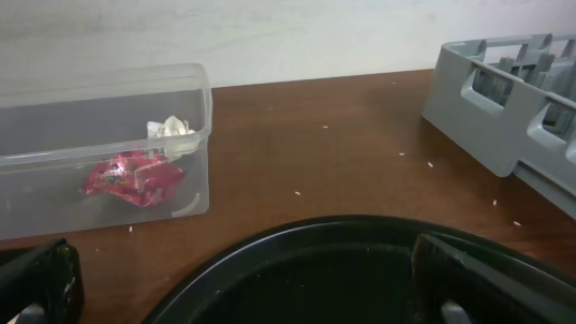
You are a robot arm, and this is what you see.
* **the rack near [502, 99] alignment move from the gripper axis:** 27.7 centimetres to the right; 6.0 centimetres down.
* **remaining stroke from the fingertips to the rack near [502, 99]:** 27.9 centimetres.
